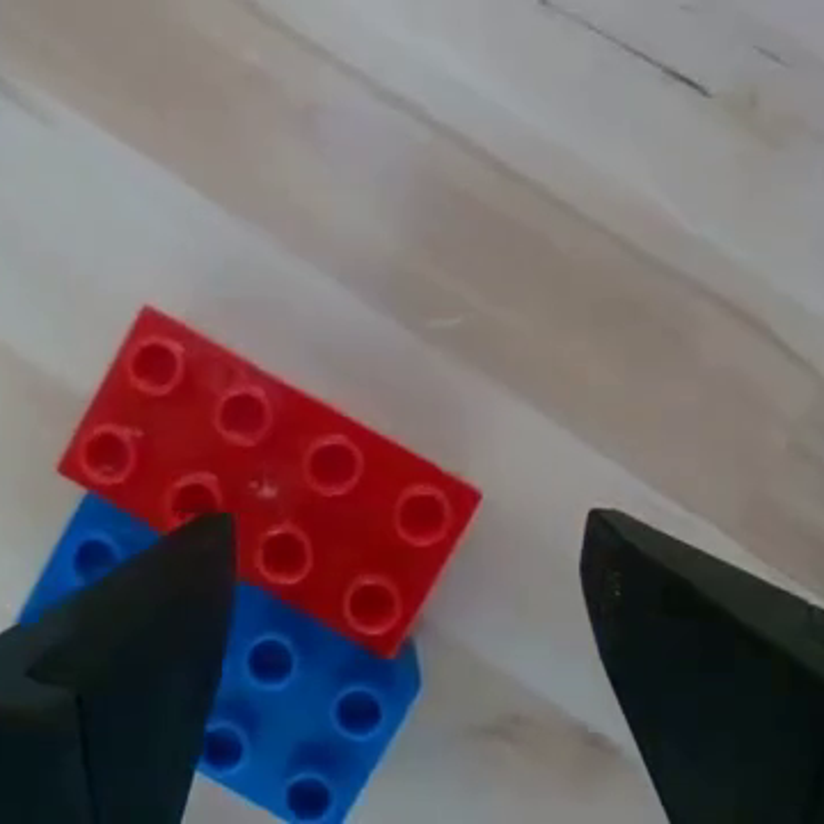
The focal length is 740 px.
to line up with the blue block at x=314, y=699, should the gripper go left or right?
Answer: left
Which side should the gripper move toward to increase its distance from the red block at x=202, y=438?
Answer: right
To drag the red block at x=202, y=438 across to the blue block at x=314, y=699, does it go up or down in the image?
Answer: down
